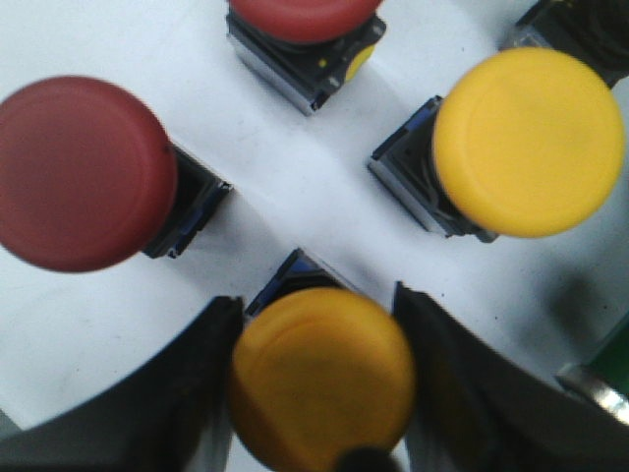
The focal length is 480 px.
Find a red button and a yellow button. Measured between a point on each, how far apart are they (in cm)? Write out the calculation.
Red button: at (88, 166), depth ≈ 9.2 cm
Yellow button: at (529, 137), depth ≈ 9.6 cm
Offset across the image ≈ 8.5 cm
Depth offset = 9.6 − 9.2 = 0.4 cm
Total distance = √(offset across the image² + depth offset²) = √(8.5² + 0.4²) = 8.5 cm
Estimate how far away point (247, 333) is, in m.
0.099
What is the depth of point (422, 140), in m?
0.130
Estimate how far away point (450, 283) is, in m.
0.172
